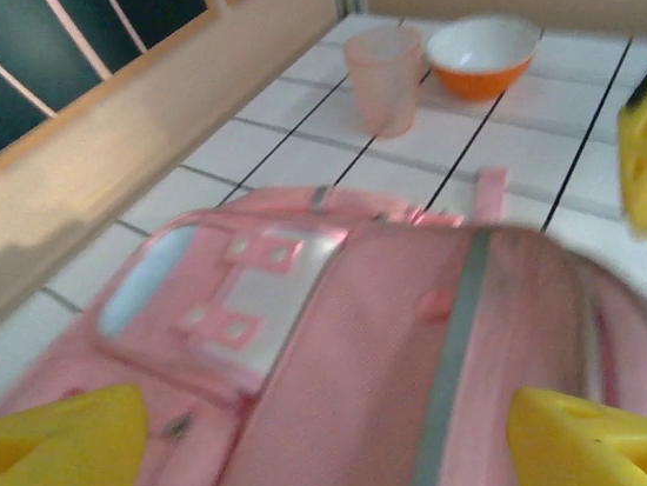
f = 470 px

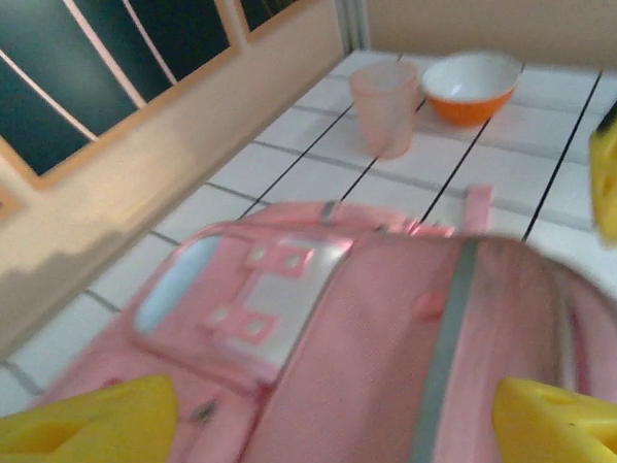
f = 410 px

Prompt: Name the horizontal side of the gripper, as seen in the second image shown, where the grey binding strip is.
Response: right

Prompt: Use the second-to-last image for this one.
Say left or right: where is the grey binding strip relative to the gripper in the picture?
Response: right

